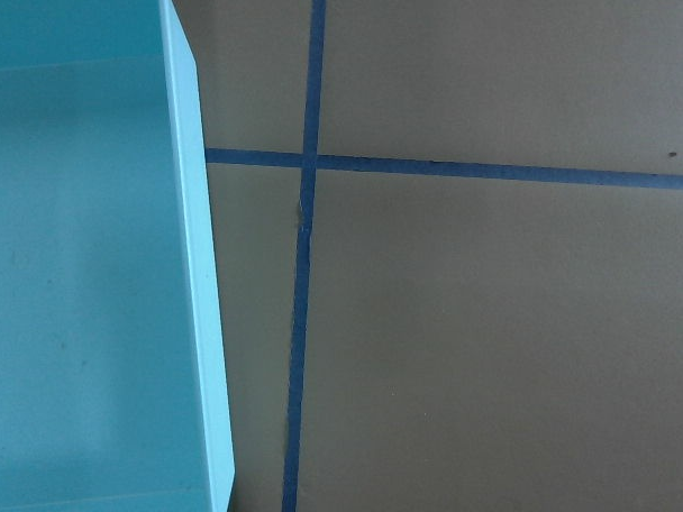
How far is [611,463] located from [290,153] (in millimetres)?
320

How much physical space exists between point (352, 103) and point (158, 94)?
13.7 centimetres

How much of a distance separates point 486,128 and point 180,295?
0.816ft

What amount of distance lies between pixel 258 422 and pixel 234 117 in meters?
0.217

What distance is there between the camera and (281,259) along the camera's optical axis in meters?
0.368

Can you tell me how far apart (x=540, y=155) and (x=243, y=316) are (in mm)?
243

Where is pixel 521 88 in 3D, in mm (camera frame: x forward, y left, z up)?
(377, -130, 121)

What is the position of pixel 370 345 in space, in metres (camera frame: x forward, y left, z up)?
(0.369, -0.020, -0.064)

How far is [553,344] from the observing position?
37.4 cm

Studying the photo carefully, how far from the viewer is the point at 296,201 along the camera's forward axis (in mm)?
370

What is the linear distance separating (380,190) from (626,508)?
0.289 metres

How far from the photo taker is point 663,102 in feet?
1.248

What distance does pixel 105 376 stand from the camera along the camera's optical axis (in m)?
0.359

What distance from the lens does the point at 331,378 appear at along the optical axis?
36.7cm

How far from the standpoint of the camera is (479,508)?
36.9 centimetres

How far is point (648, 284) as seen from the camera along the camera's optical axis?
37.7 cm

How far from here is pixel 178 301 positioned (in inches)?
14.27

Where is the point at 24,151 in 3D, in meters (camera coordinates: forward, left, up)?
(0.361, 0.222, 0.074)
